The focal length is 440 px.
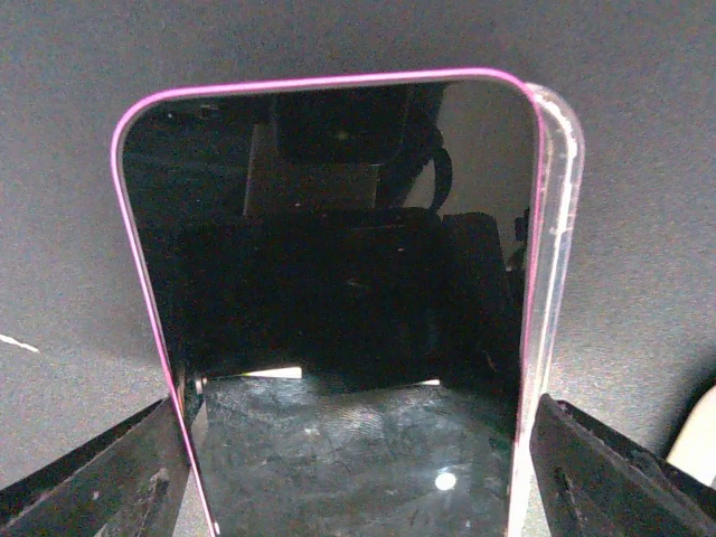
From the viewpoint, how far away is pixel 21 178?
0.298 feet

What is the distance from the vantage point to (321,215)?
0.083 meters

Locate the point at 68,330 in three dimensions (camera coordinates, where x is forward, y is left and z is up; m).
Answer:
(0.103, 0.069, -0.014)

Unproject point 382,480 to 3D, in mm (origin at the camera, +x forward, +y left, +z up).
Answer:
(100, -5, -48)

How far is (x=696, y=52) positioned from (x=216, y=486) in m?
0.134

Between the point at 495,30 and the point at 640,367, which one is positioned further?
the point at 640,367

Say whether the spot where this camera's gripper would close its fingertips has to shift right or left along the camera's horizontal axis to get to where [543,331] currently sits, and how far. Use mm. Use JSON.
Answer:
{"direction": "right", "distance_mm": 43}

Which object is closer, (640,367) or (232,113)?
(232,113)

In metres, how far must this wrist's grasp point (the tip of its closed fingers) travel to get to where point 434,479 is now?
0.023

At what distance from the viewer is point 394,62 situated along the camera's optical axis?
8.5cm

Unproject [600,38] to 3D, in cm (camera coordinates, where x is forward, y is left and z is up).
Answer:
(8.4, -4.6, 4.5)

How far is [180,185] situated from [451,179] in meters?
0.049

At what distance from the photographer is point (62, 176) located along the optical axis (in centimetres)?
9.1

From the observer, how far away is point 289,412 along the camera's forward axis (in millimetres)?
93

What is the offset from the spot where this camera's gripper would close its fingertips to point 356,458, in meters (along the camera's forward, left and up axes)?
(0.002, 0.001, -0.009)

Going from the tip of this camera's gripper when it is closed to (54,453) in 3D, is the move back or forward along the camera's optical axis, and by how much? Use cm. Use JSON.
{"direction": "forward", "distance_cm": 2.0}

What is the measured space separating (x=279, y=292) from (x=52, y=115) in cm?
5.8

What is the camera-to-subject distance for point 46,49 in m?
0.083

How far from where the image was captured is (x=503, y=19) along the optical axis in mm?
82

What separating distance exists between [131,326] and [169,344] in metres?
0.022

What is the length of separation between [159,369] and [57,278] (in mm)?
31

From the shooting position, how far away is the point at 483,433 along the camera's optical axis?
0.097m

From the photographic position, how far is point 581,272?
101 mm

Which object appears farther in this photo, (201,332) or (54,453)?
(54,453)

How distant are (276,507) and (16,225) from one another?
8.5cm
